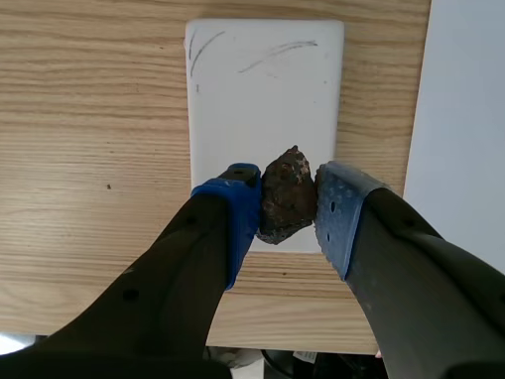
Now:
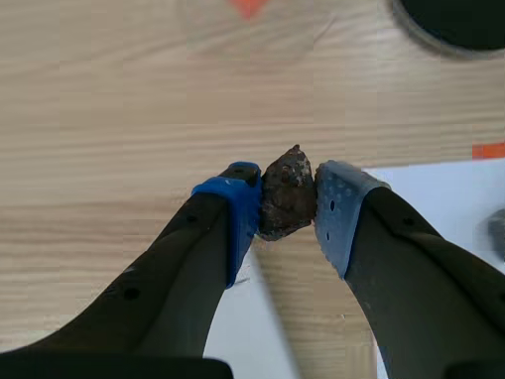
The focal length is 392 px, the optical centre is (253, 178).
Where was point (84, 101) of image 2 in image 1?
out of view
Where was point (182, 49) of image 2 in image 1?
out of view
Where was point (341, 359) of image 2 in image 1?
hidden
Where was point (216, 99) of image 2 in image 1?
out of view
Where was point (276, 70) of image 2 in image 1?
out of view
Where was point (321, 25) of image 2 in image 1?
out of view
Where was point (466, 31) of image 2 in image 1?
out of view
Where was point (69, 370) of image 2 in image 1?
on the gripper
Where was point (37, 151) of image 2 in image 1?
out of view
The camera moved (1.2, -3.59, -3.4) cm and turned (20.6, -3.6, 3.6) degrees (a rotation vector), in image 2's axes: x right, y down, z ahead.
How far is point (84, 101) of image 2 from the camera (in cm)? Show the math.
Match in image 1: out of view, so can't triangulate
Depth: about 21.3 cm
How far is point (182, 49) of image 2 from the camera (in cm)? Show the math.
Match in image 1: out of view, so can't triangulate
Depth: about 20.7 cm
